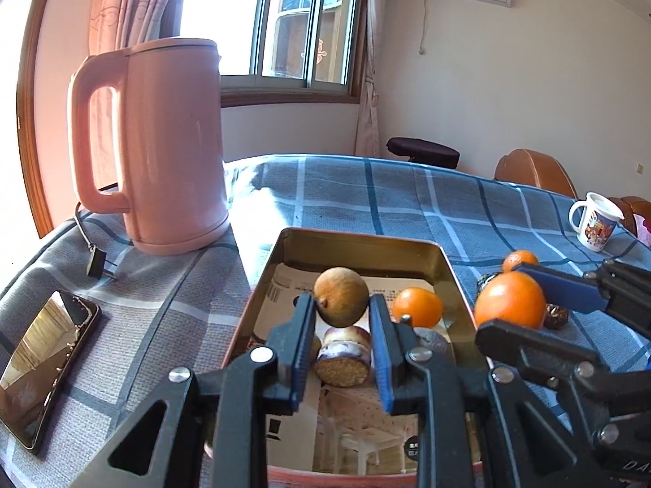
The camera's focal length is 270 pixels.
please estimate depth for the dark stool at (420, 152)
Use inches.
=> Around 77.5 inches.
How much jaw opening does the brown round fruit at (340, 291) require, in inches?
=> It measures about 0.9 inches.
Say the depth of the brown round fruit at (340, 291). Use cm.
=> Roughly 11.4 centimetres from the viewpoint.
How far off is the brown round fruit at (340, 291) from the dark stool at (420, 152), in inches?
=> They're about 80.8 inches apart.
